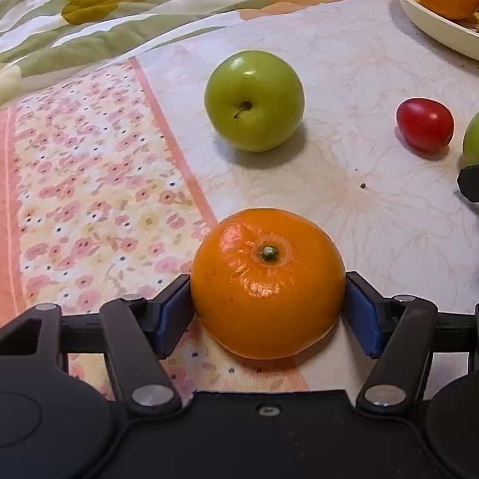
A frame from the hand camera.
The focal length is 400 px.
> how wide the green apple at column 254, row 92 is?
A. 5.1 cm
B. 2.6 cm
A.
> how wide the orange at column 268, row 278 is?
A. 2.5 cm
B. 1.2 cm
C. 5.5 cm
C.
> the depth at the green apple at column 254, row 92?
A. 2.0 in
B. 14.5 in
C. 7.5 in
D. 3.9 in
C.
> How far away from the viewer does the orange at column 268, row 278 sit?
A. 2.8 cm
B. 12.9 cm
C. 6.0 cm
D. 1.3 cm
B.
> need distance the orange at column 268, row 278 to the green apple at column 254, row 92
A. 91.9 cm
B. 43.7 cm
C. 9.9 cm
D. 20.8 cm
C.
